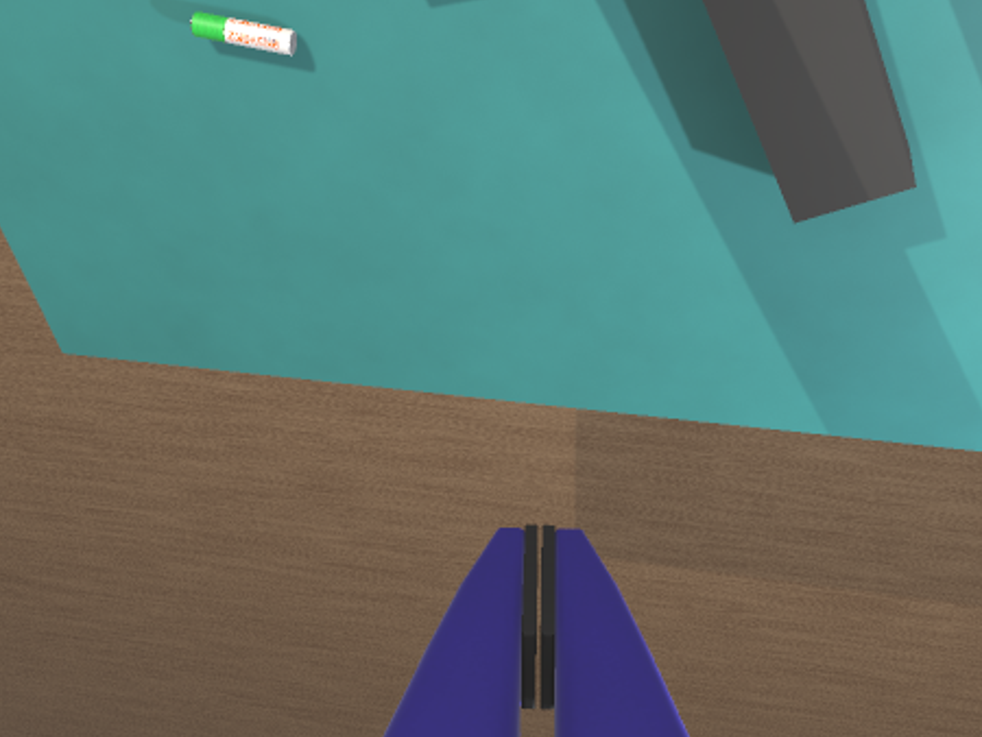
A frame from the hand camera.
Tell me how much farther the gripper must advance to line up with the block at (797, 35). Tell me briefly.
I'd say 0.244 m.
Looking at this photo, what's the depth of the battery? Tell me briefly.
That's 0.430 m.
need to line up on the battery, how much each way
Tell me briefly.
That's 0.131 m left and 0.039 m up.
